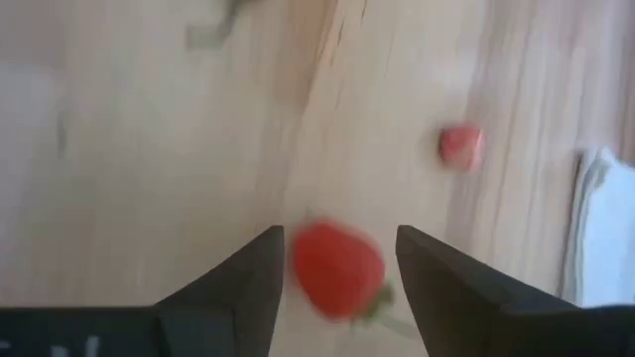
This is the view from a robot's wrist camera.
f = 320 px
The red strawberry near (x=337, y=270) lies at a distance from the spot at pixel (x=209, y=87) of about 94 mm.
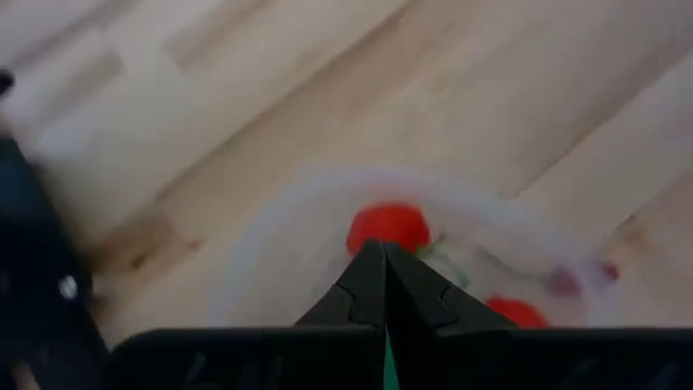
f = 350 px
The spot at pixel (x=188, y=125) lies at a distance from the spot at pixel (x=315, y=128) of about 85 mm.
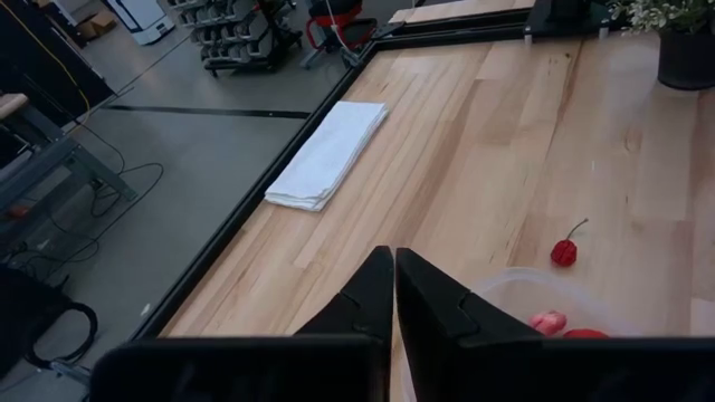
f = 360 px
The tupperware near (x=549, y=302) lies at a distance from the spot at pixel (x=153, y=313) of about 481 mm.
